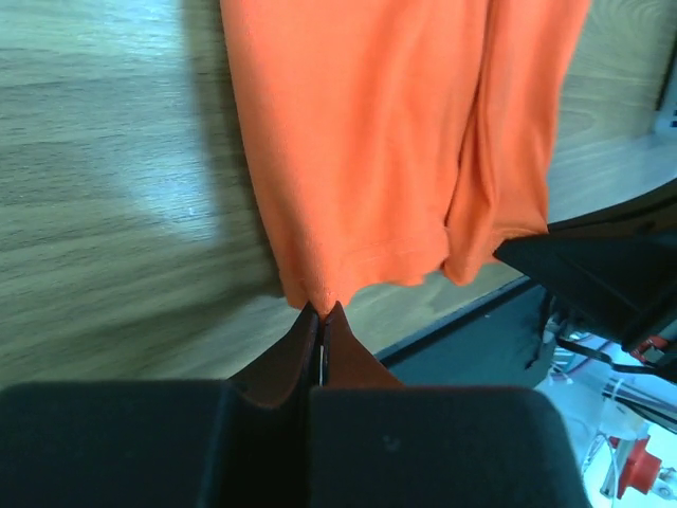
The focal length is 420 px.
I want to know how far the spot at pixel [591, 416] is from the camera.
The spot at pixel [591, 416] appears at a camera distance of 65.2 cm.
Guess how far the spot at pixel [353, 88] is from the lens.
The z-distance from the camera to the spot at pixel [353, 88] is 15.0 cm.
What distance is there between the spot at pixel [398, 200] and the spot at pixel [652, 68]?
The spot at pixel [398, 200] and the spot at pixel [652, 68] sit about 35.4 cm from each other.
How much distance separates the camera from the spot at pixel [130, 40]?
In camera coordinates, the spot at pixel [130, 40] has a depth of 10.4 cm.
How far is the spot at pixel [603, 109] from me, looking through this camera?
The estimated depth of the spot at pixel [603, 109] from the camera is 32.5 cm.
What distance is there between the spot at pixel [591, 416] and the spot at pixel [492, 254]?
The distance separating the spot at pixel [591, 416] and the spot at pixel [492, 254] is roughly 57.0 cm.
